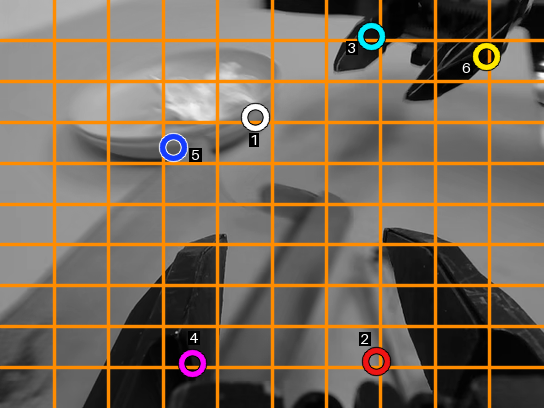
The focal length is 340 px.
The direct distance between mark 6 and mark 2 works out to 6.7 inches.
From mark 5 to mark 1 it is 2.7 inches.
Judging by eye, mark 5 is 9.5 inches from the camera.
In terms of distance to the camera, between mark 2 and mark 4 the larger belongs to mark 2.
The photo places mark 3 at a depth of 8.3 inches.
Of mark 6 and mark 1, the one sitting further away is mark 1.
